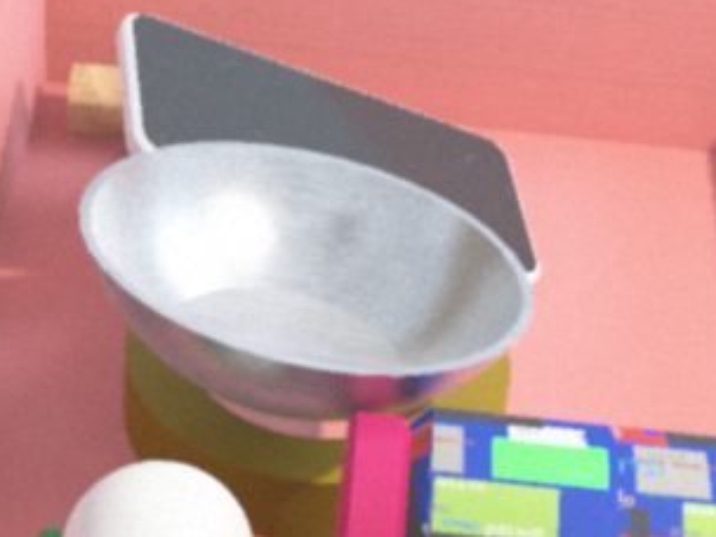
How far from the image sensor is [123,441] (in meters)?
0.60

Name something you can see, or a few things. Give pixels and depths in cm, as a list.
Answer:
- bowl (302,279): 59.9 cm

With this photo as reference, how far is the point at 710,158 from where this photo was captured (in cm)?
75.4

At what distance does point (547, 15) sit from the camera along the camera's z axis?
2.388ft

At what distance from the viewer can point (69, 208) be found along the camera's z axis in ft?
2.28

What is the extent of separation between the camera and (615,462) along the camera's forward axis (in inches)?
19.39

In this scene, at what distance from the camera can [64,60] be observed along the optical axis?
74.9 centimetres

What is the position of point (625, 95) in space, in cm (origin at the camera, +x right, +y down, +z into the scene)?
(9.5, -6.1, 74.5)

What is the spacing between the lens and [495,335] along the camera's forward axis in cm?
55.5

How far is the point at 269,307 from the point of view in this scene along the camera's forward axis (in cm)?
58.6

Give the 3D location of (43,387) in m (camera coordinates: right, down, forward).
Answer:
(-0.094, 0.035, 0.621)
